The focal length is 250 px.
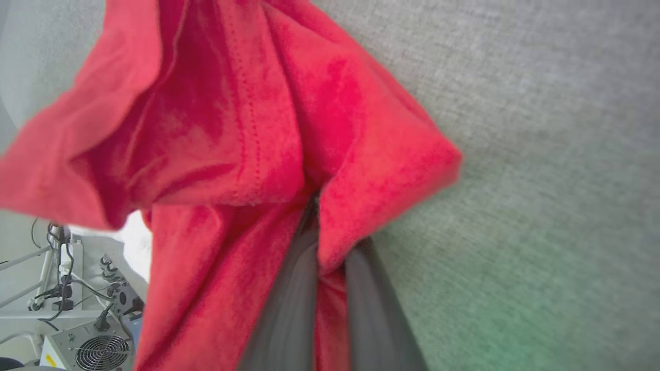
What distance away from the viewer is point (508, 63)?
0.08m

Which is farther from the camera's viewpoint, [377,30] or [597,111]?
[377,30]

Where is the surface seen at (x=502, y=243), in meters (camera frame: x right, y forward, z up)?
(0.054, 0.077, -0.019)

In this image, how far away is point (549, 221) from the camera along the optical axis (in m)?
0.07

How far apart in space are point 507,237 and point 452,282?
2.3 cm

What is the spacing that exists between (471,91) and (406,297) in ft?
0.24

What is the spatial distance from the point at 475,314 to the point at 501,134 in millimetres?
58

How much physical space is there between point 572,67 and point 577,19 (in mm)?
15

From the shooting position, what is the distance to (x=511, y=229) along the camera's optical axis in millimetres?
76

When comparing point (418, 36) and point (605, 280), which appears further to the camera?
point (418, 36)

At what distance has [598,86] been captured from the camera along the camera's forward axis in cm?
6.8

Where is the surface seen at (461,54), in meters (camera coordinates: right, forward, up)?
(0.044, 0.082, 0.042)

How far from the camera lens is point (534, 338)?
0.241ft

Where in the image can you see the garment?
[232, 128]

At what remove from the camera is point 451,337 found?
8.3 cm

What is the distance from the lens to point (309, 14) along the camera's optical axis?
10.1 cm

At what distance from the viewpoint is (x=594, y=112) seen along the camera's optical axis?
6.8cm
